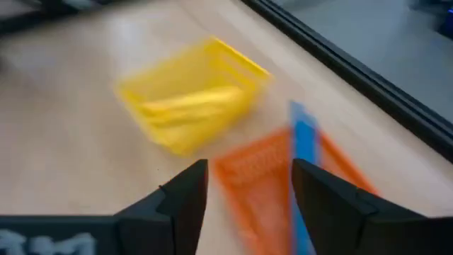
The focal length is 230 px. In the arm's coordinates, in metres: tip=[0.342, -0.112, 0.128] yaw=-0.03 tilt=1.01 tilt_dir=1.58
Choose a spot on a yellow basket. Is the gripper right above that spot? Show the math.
Yellow basket: pixel (209, 66)
Spot straight below the gripper: (247, 219)
Gap right in the picture ≈ -0.044 m
Gap up in the picture ≈ 0.224 m
Picture right, in the arm's axes = (cos(yaw), sin(yaw)) = (cos(-0.03), sin(-0.03)) = (1.000, -0.030)
Picture up, in the arm's axes = (-sin(yaw), cos(yaw)) = (0.030, 1.000)
Move = gap right × picture right + gap up × picture up = -0.044 × (1.000, -0.030) + 0.224 × (0.030, 1.000) = (-0.037, 0.225) m
New position = tip + move = (0.342, -0.112) + (-0.037, 0.225) = (0.305, 0.113) m
Distance to move = √((-0.037)² + 0.225²) = 0.228 m
Lined up (within 0.02 m)? 0.228 ≥ 0.02, so no
